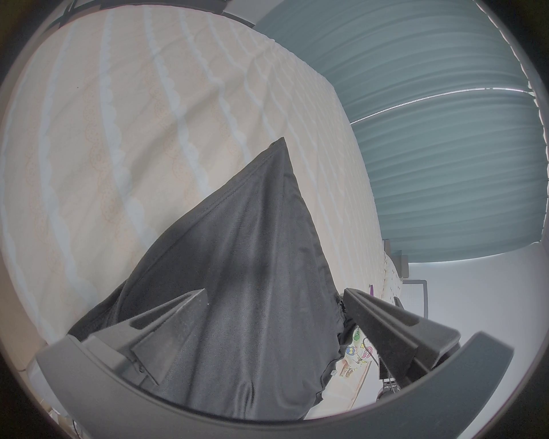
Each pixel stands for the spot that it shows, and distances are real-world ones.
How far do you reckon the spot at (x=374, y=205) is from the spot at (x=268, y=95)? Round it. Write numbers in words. one hundred eleven centimetres
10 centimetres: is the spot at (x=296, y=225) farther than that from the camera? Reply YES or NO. YES
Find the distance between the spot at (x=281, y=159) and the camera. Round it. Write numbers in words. twenty-three centimetres
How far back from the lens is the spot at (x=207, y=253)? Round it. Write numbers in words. fourteen centimetres
